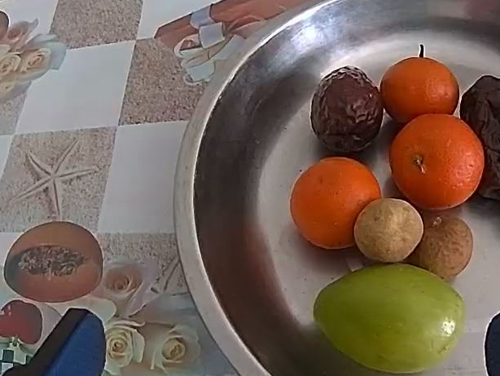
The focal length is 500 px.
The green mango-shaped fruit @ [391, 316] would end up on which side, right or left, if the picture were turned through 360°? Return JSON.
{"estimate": "right"}

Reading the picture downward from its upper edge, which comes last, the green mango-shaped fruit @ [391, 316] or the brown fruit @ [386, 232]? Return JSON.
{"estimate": "the green mango-shaped fruit"}

